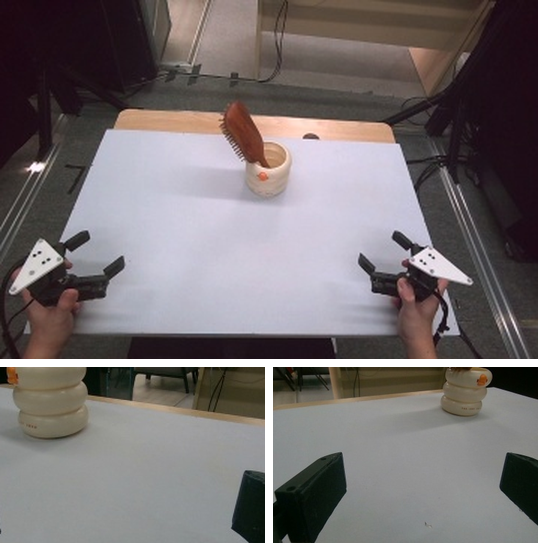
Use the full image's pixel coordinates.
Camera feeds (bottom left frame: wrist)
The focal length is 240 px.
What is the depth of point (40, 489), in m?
0.238
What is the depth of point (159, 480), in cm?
24.4
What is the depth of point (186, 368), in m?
3.100
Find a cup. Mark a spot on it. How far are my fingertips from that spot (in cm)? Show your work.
Where the fingertips would meet: pixel (117, 498), depth: about 11.2 cm
Cup: pixel (51, 396), depth: about 29.9 cm
Forward = object depth - fingertip depth = 29.9 - 11.2 = 18.7 cm
Right of the fingertips: about -6.8 cm
Down from the fingertips: about -11.7 cm
Straight-line distance = sqrt(forward^2 + right^2 + down^2) = sqrt(18.7^2 + (-6.8)^2 + (-11.7)^2) = 23.1 cm
